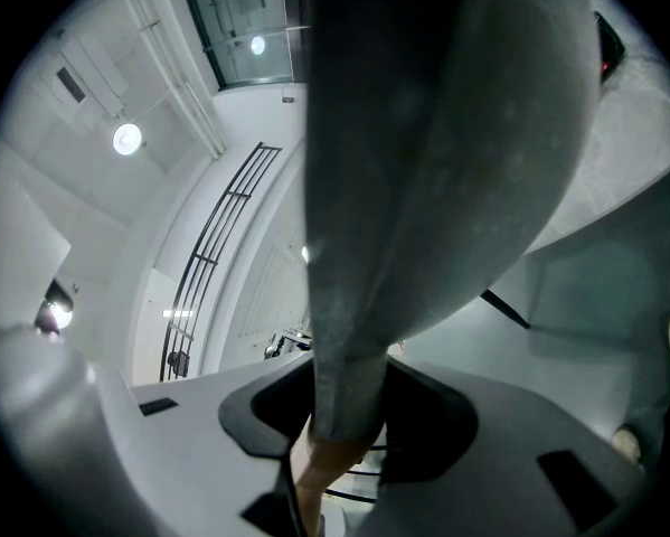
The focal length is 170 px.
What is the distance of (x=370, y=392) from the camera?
0.077 meters

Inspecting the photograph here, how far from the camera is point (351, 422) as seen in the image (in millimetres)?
73

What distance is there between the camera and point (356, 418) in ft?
0.240

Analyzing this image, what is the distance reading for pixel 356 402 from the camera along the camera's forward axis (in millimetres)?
74

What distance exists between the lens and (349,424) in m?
0.072
